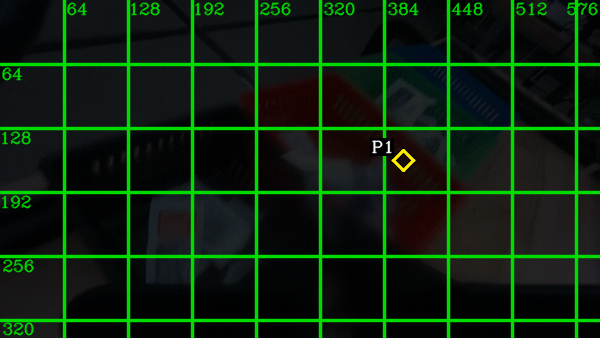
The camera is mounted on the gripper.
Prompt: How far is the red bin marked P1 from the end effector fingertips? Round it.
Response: ~0.17 m

